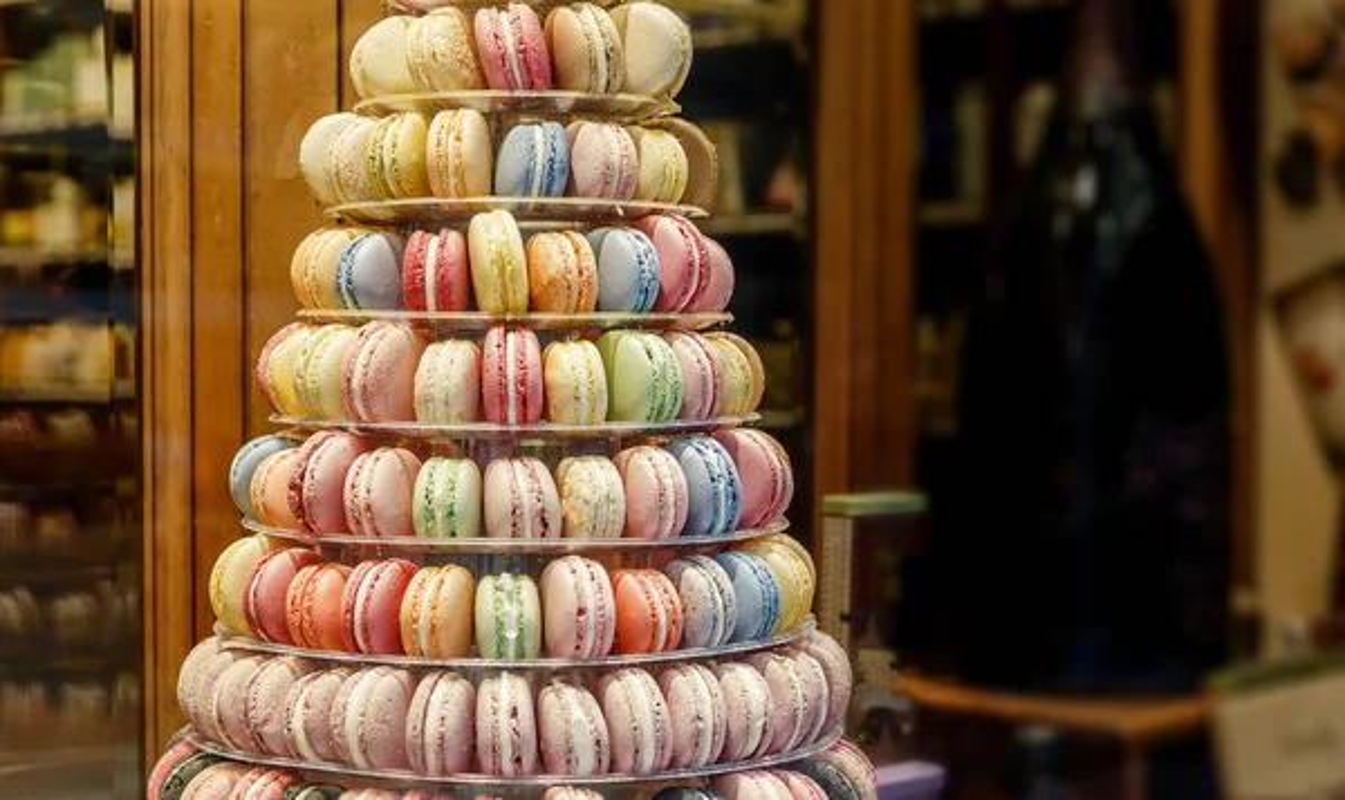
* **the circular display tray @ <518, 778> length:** 268 mm
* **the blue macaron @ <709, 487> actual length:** 43 mm
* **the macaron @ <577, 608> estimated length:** 42 mm
